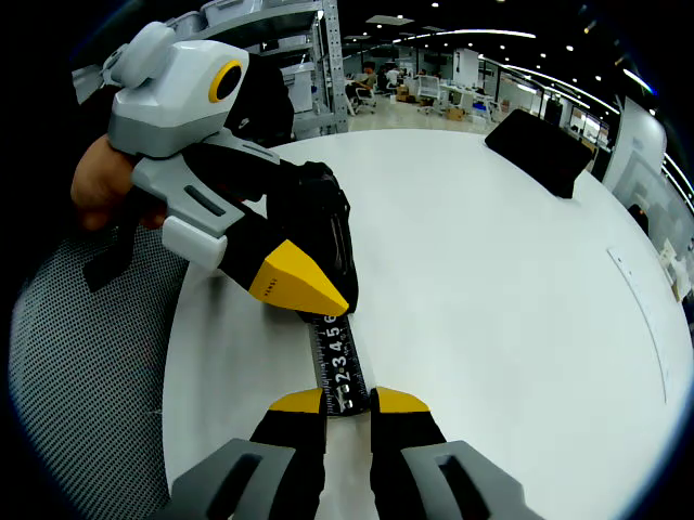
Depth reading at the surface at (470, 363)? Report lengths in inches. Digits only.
5.2
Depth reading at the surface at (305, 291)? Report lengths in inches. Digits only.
4.2
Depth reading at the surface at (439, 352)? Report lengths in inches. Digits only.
5.5
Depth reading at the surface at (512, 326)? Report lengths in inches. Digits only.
5.7
